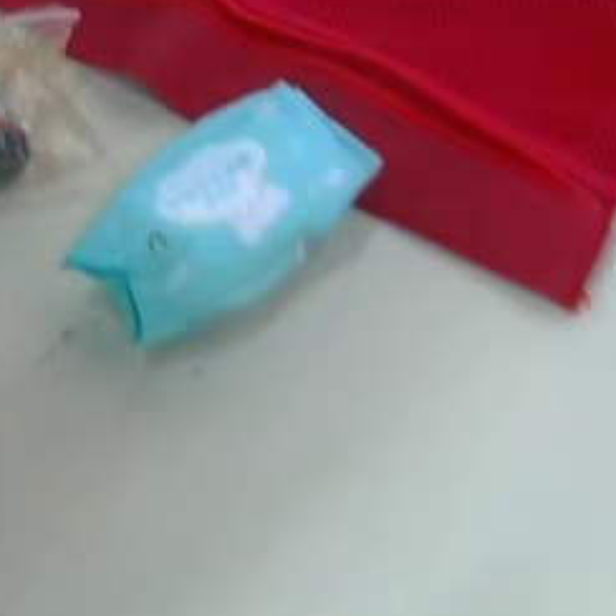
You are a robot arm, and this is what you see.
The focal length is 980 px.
required jaw opening for the teal wet-wipe packet @ (218,220) - 5.1 cm
distance camera to the teal wet-wipe packet @ (218,220) - 27.5 cm
